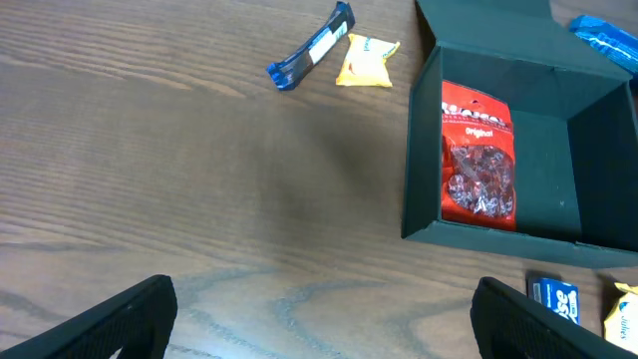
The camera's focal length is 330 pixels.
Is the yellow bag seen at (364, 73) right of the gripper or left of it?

right

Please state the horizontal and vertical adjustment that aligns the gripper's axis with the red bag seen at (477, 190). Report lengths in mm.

right by 147 millimeters, down by 72 millimeters

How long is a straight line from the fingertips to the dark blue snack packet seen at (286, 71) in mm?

approximately 301 millimeters

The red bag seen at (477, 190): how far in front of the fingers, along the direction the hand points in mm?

approximately 200 millimeters

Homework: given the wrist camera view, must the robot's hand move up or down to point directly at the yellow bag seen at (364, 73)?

up

